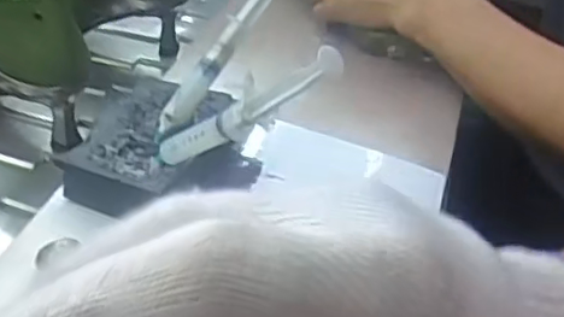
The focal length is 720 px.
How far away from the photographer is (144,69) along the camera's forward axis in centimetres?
74.8

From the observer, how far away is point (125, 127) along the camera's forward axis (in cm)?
49.5

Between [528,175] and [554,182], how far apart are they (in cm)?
1.9

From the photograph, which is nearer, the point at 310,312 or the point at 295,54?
the point at 310,312

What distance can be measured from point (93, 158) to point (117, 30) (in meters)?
0.363

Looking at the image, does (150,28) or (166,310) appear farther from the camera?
(150,28)

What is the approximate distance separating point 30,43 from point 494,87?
36.5 cm

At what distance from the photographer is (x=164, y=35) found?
2.522 feet

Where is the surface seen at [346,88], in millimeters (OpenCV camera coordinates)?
(55, -61, 641)

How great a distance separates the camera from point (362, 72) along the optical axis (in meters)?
0.670

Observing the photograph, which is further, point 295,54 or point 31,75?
point 295,54

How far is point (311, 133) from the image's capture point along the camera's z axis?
581 mm

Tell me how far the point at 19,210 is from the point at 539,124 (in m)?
0.407

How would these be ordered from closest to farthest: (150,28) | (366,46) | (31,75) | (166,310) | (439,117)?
(166,310), (31,75), (439,117), (366,46), (150,28)

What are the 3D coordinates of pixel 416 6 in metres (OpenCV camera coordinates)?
(0.114, -0.130, 0.634)

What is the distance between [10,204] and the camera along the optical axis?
1.812 feet

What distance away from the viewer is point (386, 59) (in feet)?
2.267

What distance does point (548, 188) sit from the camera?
56.7 cm

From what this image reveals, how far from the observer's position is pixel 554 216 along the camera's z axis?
1.845 ft

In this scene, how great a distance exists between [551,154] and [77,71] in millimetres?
378

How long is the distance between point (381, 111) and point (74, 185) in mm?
276

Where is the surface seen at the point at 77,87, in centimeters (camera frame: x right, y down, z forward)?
(-16.6, -5.8, 57.3)

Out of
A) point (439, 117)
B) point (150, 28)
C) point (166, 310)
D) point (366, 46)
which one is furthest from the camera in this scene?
point (150, 28)
